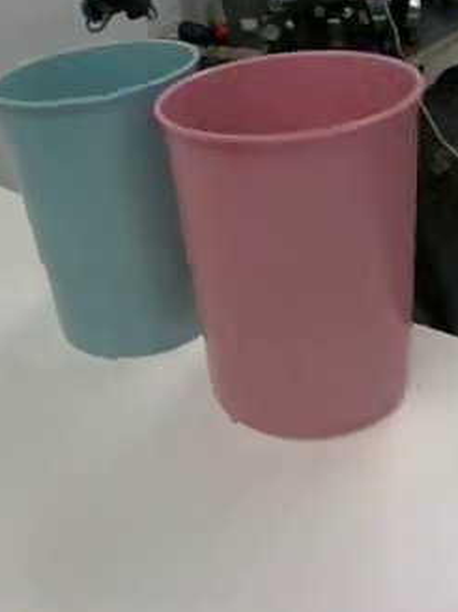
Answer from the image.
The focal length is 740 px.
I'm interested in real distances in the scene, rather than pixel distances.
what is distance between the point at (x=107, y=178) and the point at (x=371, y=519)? I'd say 287 mm.
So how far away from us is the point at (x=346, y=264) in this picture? Estimated at 432 mm.
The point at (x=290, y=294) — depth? Roughly 442 mm from the viewpoint.
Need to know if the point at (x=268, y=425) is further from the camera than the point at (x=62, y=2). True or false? false
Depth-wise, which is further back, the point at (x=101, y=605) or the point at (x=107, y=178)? That would be the point at (x=107, y=178).
